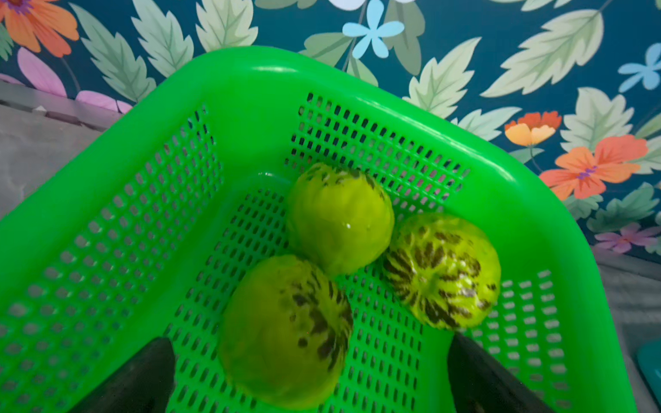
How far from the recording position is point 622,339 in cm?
27.7

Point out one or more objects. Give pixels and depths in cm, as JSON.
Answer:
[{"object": "green basket", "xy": [257, 76], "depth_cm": 18.8}]

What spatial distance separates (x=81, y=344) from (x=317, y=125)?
7.22 inches

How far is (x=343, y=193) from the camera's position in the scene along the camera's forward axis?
0.553 ft

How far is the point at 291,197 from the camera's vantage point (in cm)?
18.7

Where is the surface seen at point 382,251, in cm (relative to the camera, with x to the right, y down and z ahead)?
(3.3, 2.7, 19.0)

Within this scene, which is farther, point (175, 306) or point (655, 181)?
point (655, 181)

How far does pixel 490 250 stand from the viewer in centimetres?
18.4

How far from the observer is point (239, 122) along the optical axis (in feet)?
0.678

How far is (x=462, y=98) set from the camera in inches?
9.10

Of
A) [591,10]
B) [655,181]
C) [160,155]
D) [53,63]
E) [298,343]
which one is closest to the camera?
[298,343]

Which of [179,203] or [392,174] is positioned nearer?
[179,203]

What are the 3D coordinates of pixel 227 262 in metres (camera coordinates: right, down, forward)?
(-0.075, 0.037, 0.208)

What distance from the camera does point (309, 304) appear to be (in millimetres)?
140

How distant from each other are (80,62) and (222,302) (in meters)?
0.232

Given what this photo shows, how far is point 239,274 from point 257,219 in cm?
4.3

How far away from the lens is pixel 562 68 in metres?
0.207

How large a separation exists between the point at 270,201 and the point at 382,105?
4.48 inches
